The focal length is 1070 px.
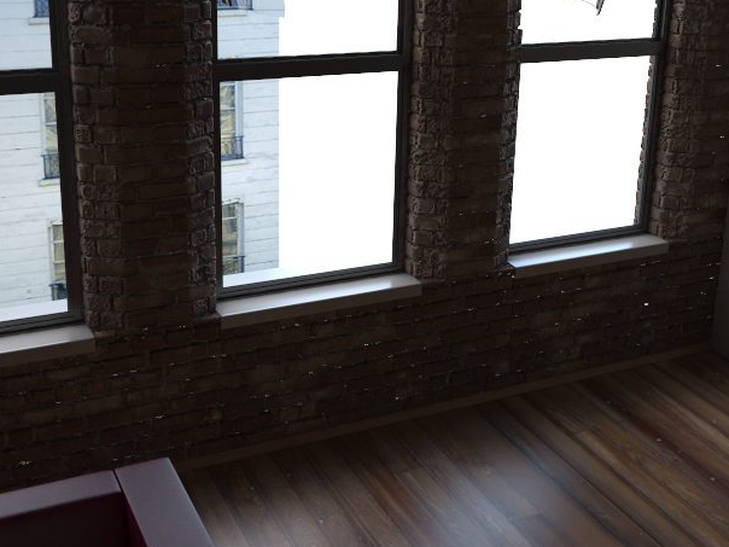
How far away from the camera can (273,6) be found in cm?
185

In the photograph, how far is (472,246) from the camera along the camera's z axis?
5.03 m

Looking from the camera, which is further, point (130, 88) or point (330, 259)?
point (330, 259)

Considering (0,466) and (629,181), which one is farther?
(629,181)

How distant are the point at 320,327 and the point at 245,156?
84 centimetres

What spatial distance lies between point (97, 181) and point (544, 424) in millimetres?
2379

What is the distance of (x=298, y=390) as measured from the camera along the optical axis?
491cm

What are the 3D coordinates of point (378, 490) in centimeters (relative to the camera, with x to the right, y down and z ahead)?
(6, 91, 465)

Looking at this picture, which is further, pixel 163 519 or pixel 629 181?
pixel 629 181

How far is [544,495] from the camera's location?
4619mm

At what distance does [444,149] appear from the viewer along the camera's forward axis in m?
4.79

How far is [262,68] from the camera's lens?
4.46 metres

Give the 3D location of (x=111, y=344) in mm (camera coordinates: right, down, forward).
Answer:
(-1014, 280, 4452)

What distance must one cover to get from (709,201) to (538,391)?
137 centimetres

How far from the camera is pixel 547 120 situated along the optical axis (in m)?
5.16

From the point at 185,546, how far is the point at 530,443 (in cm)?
213

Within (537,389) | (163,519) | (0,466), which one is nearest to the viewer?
(163,519)

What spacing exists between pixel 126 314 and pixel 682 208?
2.90 meters

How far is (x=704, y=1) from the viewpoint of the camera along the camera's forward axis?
16.8ft

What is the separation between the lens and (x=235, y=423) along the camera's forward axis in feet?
15.8

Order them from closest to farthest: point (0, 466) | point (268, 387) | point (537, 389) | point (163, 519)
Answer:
point (163, 519) < point (0, 466) < point (268, 387) < point (537, 389)

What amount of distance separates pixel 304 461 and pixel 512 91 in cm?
191

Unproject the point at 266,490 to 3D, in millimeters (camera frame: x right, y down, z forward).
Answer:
(-407, 905, 4649)
